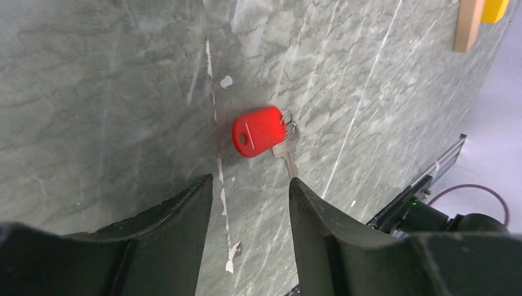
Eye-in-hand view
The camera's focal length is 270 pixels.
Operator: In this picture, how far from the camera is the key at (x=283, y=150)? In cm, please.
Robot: 18.5
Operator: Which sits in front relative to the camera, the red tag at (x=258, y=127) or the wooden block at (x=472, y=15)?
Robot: red tag
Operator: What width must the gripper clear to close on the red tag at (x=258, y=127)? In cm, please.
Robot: 2.2
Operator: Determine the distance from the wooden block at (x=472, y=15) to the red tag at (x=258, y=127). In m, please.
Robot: 0.300
